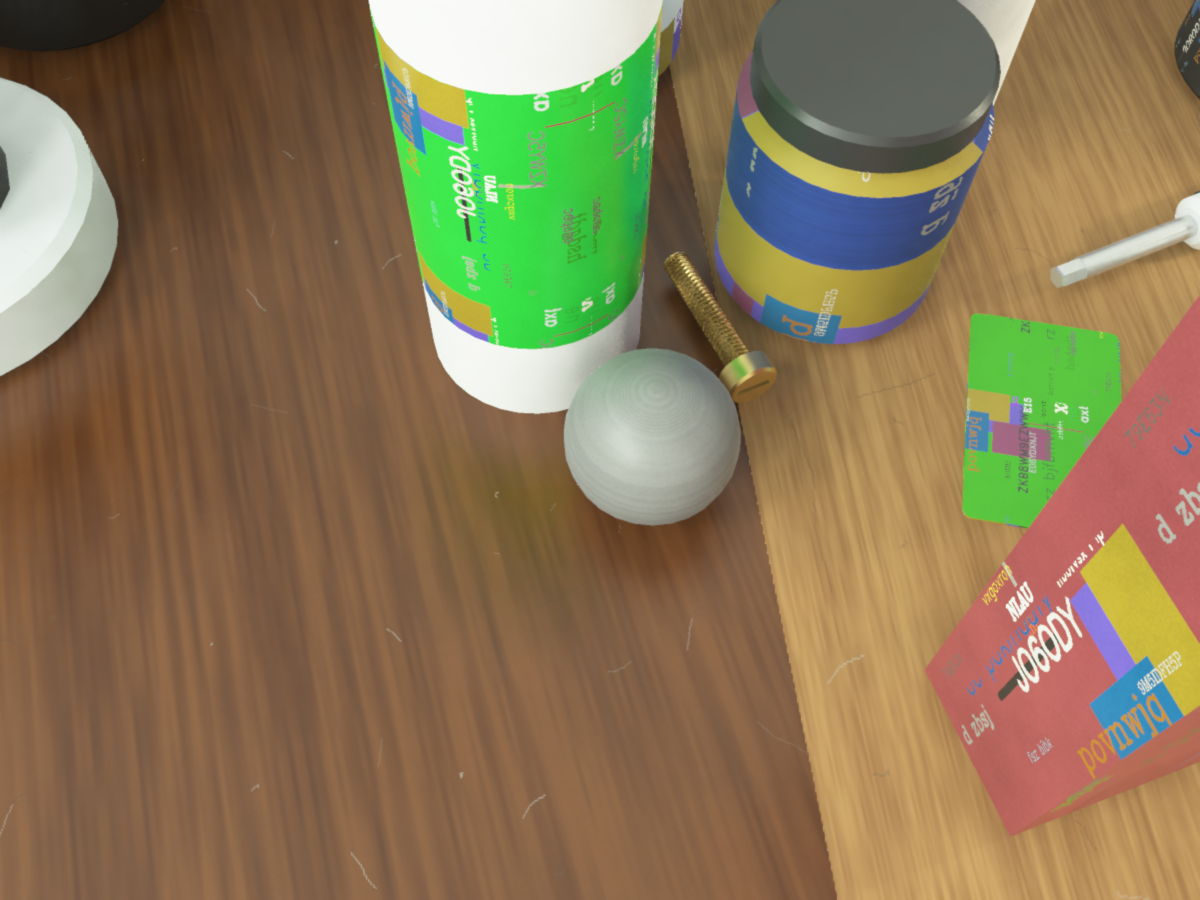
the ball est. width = 55 mm
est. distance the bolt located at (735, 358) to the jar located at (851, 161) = 87 mm
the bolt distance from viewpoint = 420 mm
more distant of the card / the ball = The card
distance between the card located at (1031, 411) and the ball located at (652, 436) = 152 mm
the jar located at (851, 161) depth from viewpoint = 358 mm
